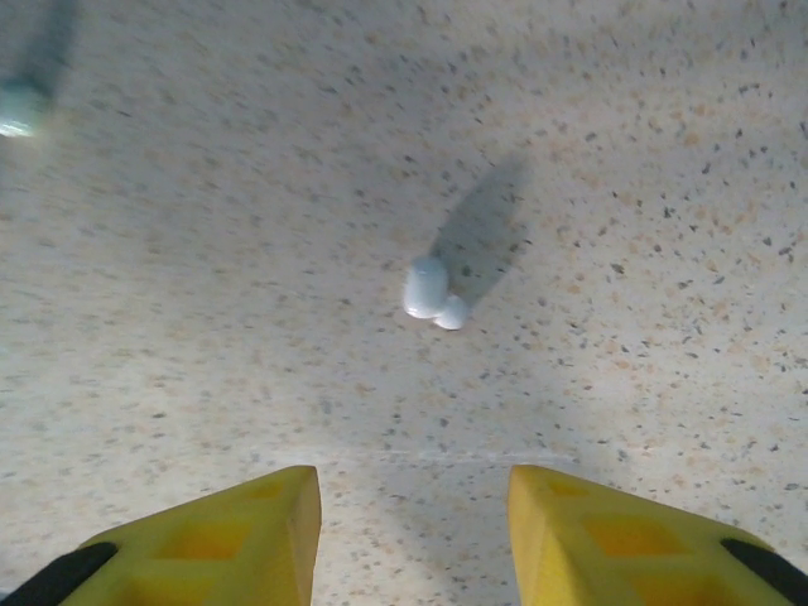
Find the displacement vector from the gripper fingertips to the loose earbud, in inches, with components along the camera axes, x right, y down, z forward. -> (0.3, -1.6, 3.1)
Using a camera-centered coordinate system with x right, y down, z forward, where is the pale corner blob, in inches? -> (-6.0, -3.1, 7.6)
